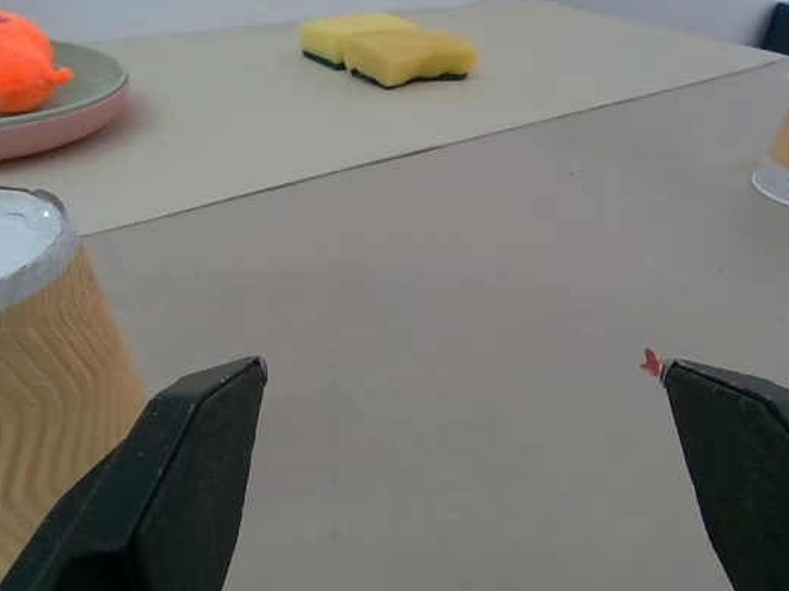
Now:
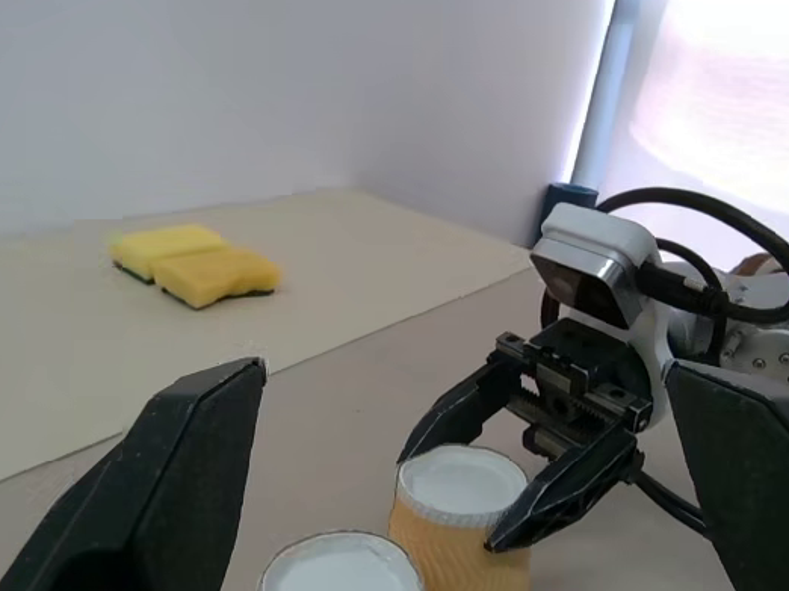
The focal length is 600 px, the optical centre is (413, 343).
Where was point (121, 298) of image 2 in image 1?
[313, 78]
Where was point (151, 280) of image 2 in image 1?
[341, 64]
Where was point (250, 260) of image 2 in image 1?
[442, 40]
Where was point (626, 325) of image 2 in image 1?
out of view
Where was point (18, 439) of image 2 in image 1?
[227, 173]
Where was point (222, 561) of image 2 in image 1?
on the gripper
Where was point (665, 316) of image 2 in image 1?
out of view
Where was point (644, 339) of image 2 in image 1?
out of view
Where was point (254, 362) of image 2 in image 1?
on the gripper
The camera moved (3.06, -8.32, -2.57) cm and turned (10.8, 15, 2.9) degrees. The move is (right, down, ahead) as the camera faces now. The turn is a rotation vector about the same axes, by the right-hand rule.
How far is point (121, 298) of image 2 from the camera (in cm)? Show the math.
In image 1: (313, 78)
Lens distortion: small
Corrected for the turn = (313, 78) rotated by (-10.8, -15, -2.9) degrees = (141, 198)
Parallax in y = 198 - 298 = -100 px
Pixels from centre = 198 - 343 = -145 px
Depth = (focal length × move down - pixels from centre × move ahead) / parallax = (600 × (-8.32) - (-145) × (-2.57)) / (-100) = (-4992 - 372.65) / (-100) = -5364.65 / (-100) = 53.6 cm
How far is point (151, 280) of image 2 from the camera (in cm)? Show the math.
In image 1: (341, 64)
Lens distortion: small
Corrected for the turn = (341, 64) rotated by (-10.8, -15, -2.9) degrees = (171, 186)
Parallax in y = 186 - 280 = -94 px
Pixels from centre = 186 - 343 = -157 px
Depth = (focal length × move down - pixels from centre × move ahead) / parallax = (600 × (-8.32) - (-157) × (-2.57)) / (-94) = (-4992 - 403.49) / (-94) = -5395.49 / (-94) = 57.4 cm
